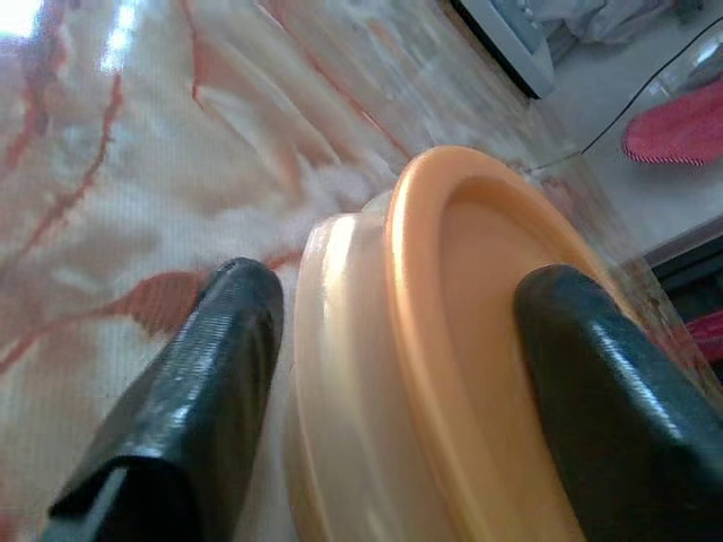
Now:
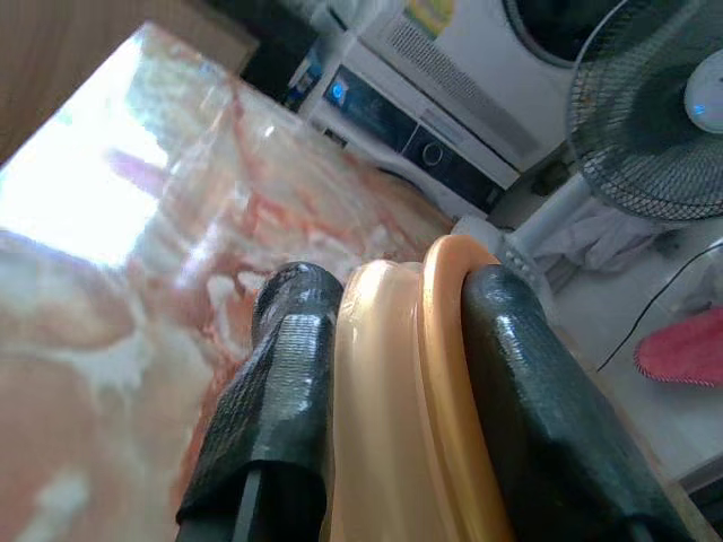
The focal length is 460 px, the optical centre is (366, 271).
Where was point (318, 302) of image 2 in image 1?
on the gripper
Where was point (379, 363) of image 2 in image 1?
moved
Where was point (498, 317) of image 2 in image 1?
on the gripper
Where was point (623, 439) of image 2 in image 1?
on the gripper
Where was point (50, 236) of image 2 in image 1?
out of view
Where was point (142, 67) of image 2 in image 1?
out of view
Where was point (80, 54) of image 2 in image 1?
out of view
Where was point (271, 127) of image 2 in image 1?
out of view
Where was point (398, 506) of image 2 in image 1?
moved
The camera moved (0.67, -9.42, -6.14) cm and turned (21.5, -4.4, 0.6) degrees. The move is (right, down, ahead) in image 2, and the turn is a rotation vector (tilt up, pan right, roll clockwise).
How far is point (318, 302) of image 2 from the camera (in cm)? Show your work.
Same point in image 1: it moves with the camera, so can't triangulate
Depth ≈ 8.9 cm
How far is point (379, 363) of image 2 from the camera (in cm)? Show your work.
Same point in image 1: it moved, so can't triangulate
Depth ≈ 7.6 cm
